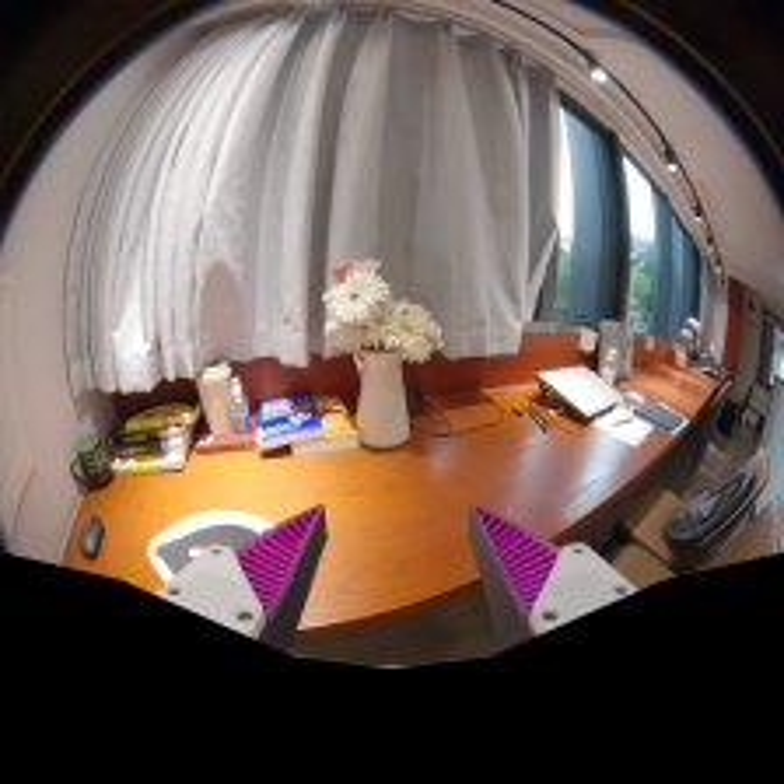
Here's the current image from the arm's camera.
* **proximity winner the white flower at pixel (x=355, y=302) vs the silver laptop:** white flower
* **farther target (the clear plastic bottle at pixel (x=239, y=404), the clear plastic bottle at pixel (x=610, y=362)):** clear plastic bottle at pixel (x=610, y=362)
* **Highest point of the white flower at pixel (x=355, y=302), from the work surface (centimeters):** 37.1
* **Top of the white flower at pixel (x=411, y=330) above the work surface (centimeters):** 30.7
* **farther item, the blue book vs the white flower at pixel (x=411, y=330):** blue book
